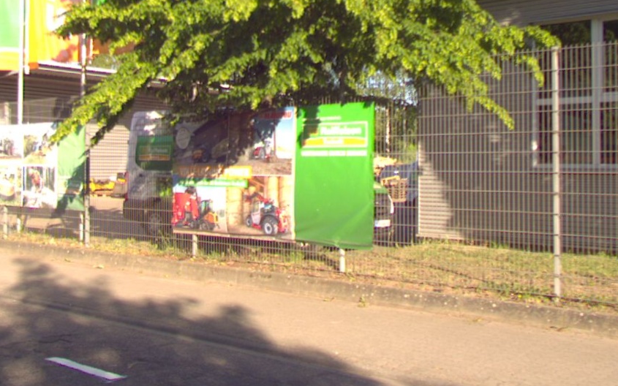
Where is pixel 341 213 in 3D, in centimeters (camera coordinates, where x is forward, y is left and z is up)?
(895, -37, -24)

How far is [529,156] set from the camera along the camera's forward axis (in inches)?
481

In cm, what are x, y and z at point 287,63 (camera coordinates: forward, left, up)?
(788, 24, 136)

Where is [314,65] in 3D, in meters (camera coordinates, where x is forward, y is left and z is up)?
(7.88, -0.05, 1.34)

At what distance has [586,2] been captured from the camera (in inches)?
458

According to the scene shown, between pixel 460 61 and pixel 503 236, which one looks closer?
pixel 460 61

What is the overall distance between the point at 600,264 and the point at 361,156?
14.5 feet

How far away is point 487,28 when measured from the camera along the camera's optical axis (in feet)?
27.3

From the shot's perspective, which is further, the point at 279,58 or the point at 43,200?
the point at 43,200

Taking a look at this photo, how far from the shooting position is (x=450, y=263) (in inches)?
427

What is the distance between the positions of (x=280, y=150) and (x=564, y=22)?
544 cm

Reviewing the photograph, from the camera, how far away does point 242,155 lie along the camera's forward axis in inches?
385

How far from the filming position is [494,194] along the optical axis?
1251cm

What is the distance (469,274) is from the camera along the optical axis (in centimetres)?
972

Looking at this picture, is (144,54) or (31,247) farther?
(31,247)

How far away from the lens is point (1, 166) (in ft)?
43.8

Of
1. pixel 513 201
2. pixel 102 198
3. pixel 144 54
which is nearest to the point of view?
pixel 144 54

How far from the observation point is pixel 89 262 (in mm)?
11009

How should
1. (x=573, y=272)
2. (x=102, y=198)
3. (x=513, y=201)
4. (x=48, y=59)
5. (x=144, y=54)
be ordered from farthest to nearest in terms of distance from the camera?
(x=48, y=59) → (x=513, y=201) → (x=102, y=198) → (x=144, y=54) → (x=573, y=272)

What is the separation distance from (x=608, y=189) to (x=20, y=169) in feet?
32.4

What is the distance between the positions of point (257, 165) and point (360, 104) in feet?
6.27

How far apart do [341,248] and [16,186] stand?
709cm

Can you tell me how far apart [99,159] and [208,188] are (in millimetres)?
2663
